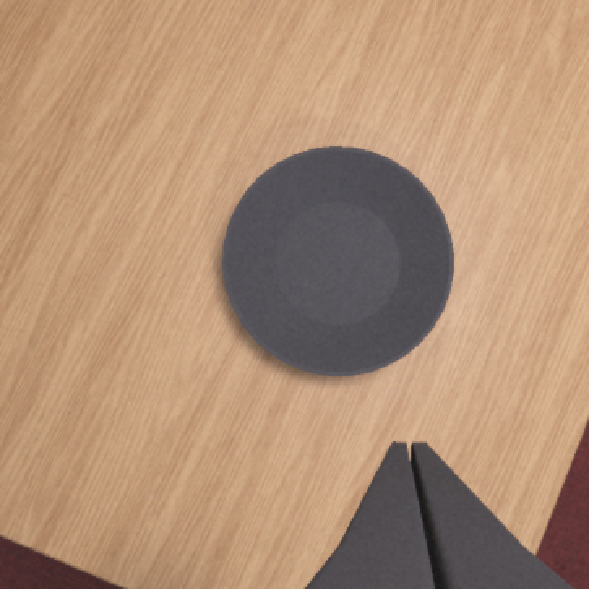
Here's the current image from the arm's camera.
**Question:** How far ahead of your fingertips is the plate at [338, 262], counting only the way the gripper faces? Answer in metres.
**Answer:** It's 0.314 m.

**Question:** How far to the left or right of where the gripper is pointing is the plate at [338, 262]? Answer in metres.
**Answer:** Estimate: 0.027 m left.

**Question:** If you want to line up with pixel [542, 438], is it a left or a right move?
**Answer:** For pixel [542, 438], it's right.

